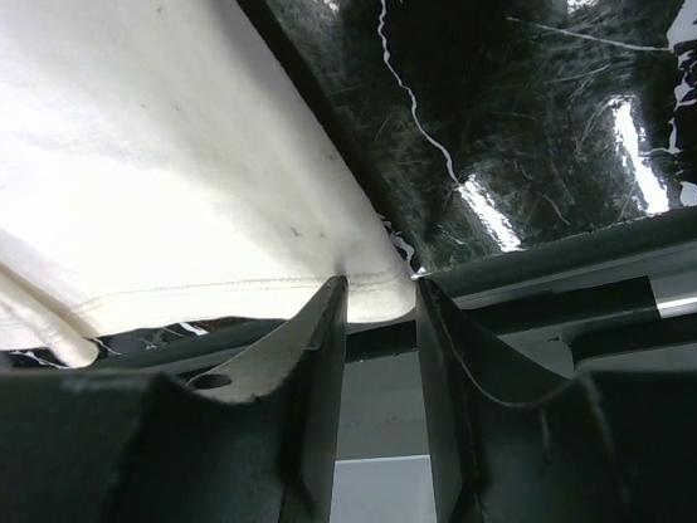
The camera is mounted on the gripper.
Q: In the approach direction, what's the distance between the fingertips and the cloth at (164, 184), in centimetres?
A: 1.6
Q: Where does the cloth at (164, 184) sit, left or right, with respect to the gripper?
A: left
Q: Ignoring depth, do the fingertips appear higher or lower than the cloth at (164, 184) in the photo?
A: lower
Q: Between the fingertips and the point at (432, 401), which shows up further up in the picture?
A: the fingertips
